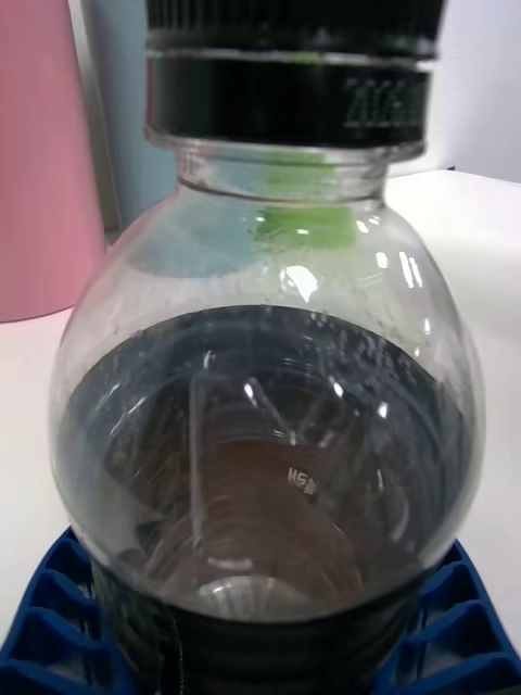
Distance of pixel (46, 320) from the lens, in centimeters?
34.0 cm
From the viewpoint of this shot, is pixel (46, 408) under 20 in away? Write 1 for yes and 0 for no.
1
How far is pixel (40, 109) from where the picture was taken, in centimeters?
28.2 cm
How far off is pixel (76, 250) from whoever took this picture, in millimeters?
343 mm
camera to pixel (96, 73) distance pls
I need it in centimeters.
35.6 cm
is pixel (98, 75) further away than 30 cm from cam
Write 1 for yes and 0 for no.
1
